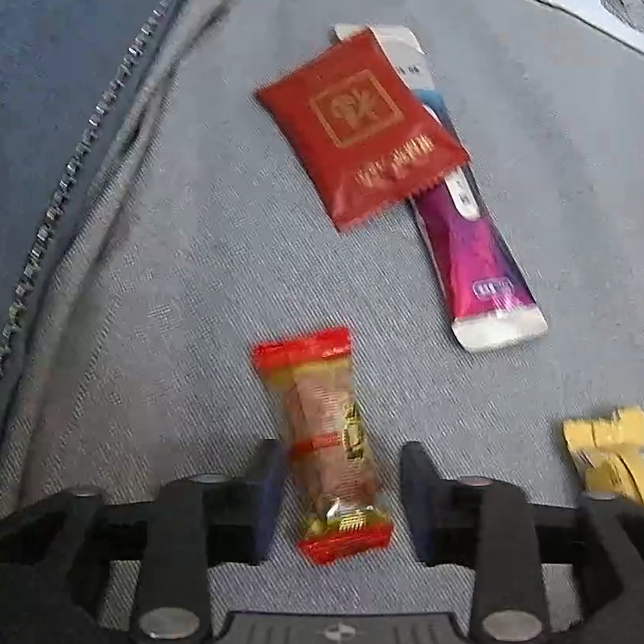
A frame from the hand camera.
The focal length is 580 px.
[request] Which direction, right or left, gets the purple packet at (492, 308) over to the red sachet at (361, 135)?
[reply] Left.
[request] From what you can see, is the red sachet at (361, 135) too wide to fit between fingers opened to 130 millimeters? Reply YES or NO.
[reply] NO.
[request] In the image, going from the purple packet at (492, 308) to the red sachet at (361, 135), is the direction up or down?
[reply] Up.
